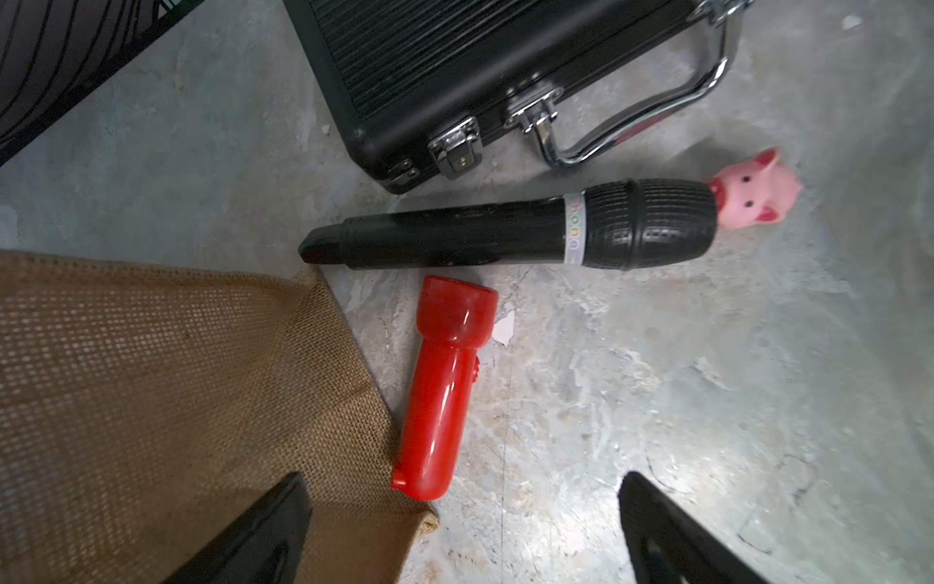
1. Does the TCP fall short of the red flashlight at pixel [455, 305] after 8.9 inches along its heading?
no
